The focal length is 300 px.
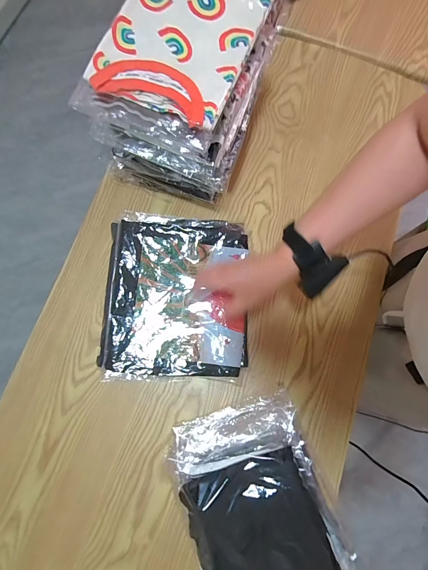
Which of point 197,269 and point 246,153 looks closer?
point 197,269

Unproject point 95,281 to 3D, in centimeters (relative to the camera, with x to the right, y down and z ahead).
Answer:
(-22.5, -0.7, 57.3)

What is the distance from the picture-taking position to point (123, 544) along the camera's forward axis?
0.48 metres

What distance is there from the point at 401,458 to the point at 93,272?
4.546 ft

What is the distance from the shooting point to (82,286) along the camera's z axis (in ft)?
1.88

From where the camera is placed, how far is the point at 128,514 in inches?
19.52

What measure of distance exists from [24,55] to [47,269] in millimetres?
1250

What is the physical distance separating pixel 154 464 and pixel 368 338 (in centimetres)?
45.4

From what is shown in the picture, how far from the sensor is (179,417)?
0.52 m

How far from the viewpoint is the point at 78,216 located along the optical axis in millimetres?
1423

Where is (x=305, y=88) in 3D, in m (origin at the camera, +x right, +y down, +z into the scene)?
(0.202, -0.435, 0.668)

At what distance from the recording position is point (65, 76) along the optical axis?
5.176ft

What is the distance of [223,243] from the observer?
0.54m

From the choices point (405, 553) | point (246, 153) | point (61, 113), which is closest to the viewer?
point (246, 153)

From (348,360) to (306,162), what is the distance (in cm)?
40.5

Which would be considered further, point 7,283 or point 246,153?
point 7,283

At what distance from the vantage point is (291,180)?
62.6 centimetres

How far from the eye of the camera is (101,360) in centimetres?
52.5

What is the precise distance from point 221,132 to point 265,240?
8.39 inches

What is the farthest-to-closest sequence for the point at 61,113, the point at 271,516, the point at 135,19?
the point at 61,113
the point at 135,19
the point at 271,516

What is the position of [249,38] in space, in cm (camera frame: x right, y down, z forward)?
(5.0, -34.7, 42.5)

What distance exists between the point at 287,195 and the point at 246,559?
0.59 m
